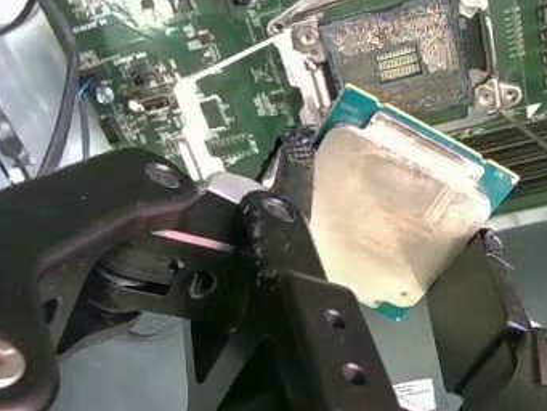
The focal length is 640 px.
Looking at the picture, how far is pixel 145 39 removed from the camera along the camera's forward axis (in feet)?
0.966

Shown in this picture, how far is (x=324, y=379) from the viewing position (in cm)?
7.3

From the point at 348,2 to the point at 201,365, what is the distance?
8.05 inches

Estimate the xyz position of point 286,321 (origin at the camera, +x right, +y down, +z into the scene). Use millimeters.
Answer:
(2, 15, 84)

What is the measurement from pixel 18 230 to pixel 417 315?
0.225 metres

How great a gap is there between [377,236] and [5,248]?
0.090 m

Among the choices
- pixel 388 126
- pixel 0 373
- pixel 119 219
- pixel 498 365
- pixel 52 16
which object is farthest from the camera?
pixel 52 16

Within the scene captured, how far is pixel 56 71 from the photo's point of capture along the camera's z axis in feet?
1.057

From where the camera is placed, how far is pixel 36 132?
1.117ft

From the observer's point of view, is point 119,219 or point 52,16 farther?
point 52,16

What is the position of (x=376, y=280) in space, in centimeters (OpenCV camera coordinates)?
(2.6, 1.9, 15.6)

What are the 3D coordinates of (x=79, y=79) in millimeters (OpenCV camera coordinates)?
(-88, -57, 307)

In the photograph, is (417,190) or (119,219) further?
(417,190)

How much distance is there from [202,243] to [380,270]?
0.201ft

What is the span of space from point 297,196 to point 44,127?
0.803 feet

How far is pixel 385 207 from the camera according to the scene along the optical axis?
14.4cm

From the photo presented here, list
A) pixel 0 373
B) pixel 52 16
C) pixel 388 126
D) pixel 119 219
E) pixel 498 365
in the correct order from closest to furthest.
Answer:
pixel 0 373 < pixel 119 219 < pixel 498 365 < pixel 388 126 < pixel 52 16

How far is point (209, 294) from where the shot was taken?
10.9 centimetres

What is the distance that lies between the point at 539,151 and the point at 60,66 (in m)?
0.233

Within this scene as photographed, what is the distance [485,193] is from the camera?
0.140 metres

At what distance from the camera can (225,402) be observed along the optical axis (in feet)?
0.315

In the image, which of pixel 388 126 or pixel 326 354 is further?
pixel 388 126

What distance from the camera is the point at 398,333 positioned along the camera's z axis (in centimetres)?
27.4
